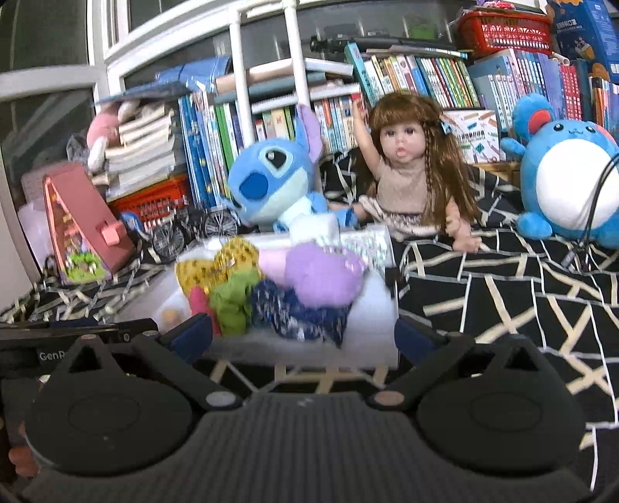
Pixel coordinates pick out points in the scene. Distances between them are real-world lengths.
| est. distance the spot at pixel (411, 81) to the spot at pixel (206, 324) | 53.8 cm |
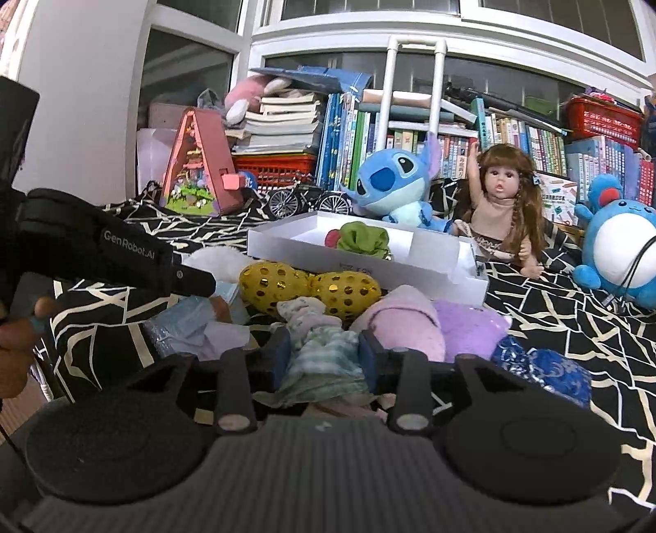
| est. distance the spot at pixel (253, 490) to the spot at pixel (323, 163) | 68.2 cm |
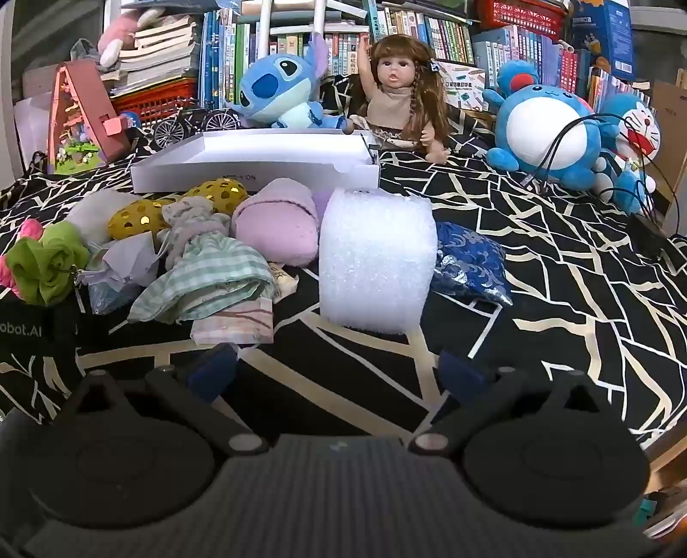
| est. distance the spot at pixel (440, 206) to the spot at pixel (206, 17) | 60.0 cm |
